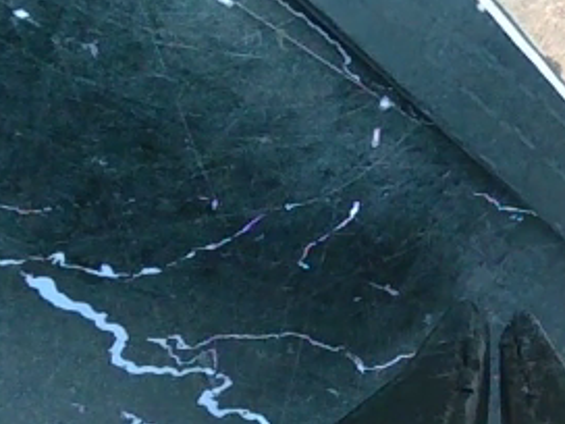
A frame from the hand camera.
[INFO] distance between the surface at [545, 15] and the surface at [17, 408] (m): 0.09
[INFO] depth reading for the surface at [335, 352] (m): 0.15
[INFO] line length the surface at [470, 231] to the surface at [335, 352] (m): 0.03
[INFO] the surface at [250, 300] distance to camera (m): 0.14
[INFO] the surface at [545, 15] depth value (m): 0.12
[INFO] distance camera to the surface at [17, 408] (m): 0.13
[INFO] distance between the surface at [250, 300] and the surface at [104, 48] (m): 0.05
